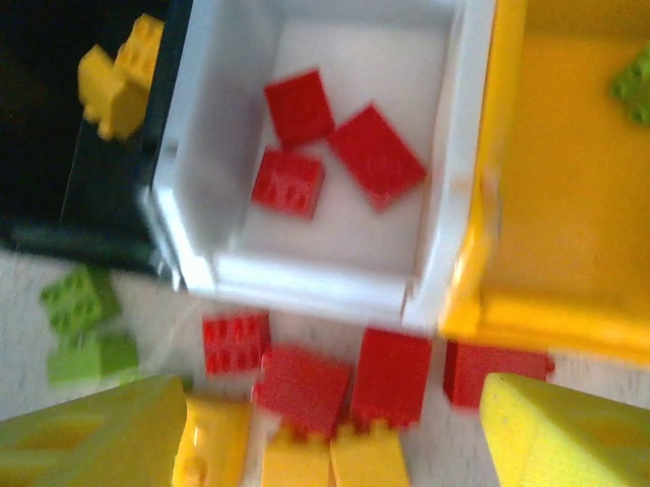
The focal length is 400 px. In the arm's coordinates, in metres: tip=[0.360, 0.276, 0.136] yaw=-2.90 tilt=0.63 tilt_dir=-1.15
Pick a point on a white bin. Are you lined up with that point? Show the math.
White bin: at (316, 279)
Where the gripper would land, going straight down: (358, 354)
Gap right in the picture ~ -0.017 m
Gap up in the picture ~ 0.034 m
Picture right, in the arm's axes = (cos(yaw), sin(yaw)) = (cos(-2.90), sin(-2.90)) = (-0.971, -0.239)
Picture up, in the arm's axes = (-sin(yaw), cos(yaw)) = (0.239, -0.971)
Move = gap right * picture right + gap up * picture up = -0.017 * (-0.971, -0.239) + 0.034 * (0.239, -0.971) = (0.025, -0.029) m
New position = tip + move = (0.360, 0.276) + (0.025, -0.029) = (0.385, 0.247) m
Length of the move = sqrt(0.025**2 + (-0.029)**2) = 0.038 m
Lined up (within 0.02 m)? 0.038 >= 0.02, so no
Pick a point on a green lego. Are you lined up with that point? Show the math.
Green lego: at (635, 85)
Where the gripper would land, going straight down: (358, 354)
Gap right in the picture ~ 0.137 m
Gap up in the picture ~ 0.126 m
Picture right, in the arm's axes = (cos(yaw), sin(yaw)) = (cos(-2.90), sin(-2.90)) = (-0.971, -0.239)
Picture up, in the arm's axes = (-sin(yaw), cos(yaw)) = (0.239, -0.971)
Move = gap right * picture right + gap up * picture up = 0.137 * (-0.971, -0.239) + 0.126 * (0.239, -0.971) = (-0.103, -0.155) m
New position = tip + move = (0.360, 0.276) + (-0.103, -0.155) = (0.257, 0.121) m
Length of the move = sqrt((-0.103)**2 + (-0.155)**2) = 0.186 m
Lined up (within 0.02 m)? 0.186 >= 0.02, so no
